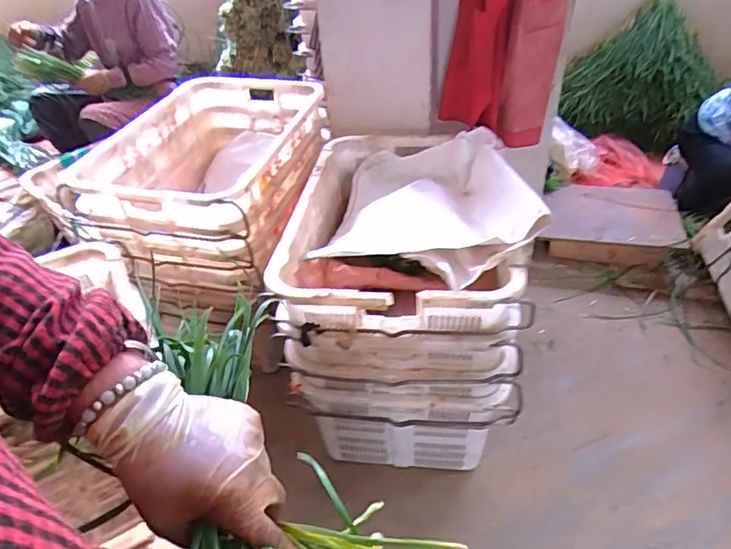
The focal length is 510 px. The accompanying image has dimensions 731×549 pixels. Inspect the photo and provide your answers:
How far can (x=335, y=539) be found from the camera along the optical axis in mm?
402

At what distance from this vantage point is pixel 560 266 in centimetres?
182.0

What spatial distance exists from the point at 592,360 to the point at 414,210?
0.806m

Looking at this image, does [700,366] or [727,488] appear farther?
[700,366]

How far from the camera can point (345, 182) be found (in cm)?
139.5

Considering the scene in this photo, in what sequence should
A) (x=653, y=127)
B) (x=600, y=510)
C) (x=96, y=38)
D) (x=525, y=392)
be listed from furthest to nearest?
(x=653, y=127) → (x=96, y=38) → (x=525, y=392) → (x=600, y=510)

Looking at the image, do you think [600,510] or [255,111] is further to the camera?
[255,111]

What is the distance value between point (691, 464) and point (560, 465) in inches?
12.61

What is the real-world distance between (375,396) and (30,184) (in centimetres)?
147.7

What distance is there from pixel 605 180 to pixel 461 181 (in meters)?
1.346

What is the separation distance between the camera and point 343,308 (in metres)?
0.929

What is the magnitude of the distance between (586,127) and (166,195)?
222.6cm

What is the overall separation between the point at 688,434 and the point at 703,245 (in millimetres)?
701

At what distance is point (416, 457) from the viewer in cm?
126.1

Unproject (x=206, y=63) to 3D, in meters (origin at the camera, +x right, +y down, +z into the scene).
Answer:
(-0.796, -1.063, 2.562)

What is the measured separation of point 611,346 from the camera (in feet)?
5.167

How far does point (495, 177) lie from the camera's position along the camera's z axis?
113.1 cm

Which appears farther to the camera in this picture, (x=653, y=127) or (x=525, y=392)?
(x=653, y=127)

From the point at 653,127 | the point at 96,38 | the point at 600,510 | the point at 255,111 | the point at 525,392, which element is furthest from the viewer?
the point at 653,127

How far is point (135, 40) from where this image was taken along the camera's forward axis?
6.385 ft

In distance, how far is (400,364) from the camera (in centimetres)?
100.0

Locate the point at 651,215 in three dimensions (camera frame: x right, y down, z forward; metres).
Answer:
(1.043, -0.216, 1.818)

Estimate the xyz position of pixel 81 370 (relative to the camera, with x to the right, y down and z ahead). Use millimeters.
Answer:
(-180, 61, 330)
